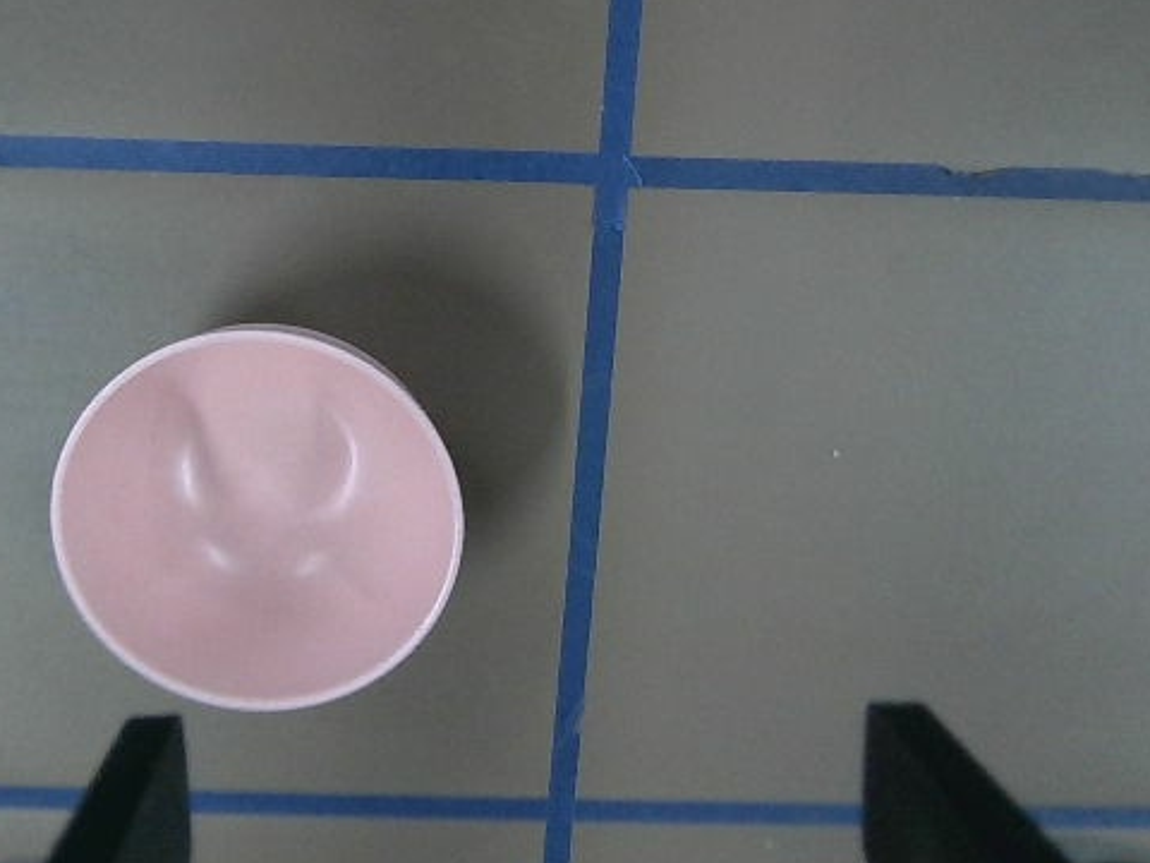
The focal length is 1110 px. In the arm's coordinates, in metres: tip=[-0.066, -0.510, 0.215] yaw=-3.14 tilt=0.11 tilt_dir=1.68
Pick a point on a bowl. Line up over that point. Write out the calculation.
Bowl: pixel (257, 504)
Going straight down, the gripper lands at: (469, 371)
Gap right in the image ≈ -0.071 m
Gap up in the image ≈ -0.044 m
Image right, in the arm's axes = (cos(yaw), sin(yaw)) = (cos(-3.14), sin(-3.14)) = (-1.000, -0.002)
Image up, in the arm's axes = (-sin(yaw), cos(yaw)) = (0.002, -1.000)
Move = gap right × image right + gap up × image up = -0.071 × (-1.000, -0.002) + (-0.044) × (0.002, -1.000) = (0.071, 0.044) m
Goal = tip + move = (-0.066, -0.510) + (0.071, 0.044) = (0.005, -0.466) m
Length of the move = √(0.071² + 0.044²) = 0.084 m
Lined up already (within 0.02 m)? 0.084 ≥ 0.02, so no
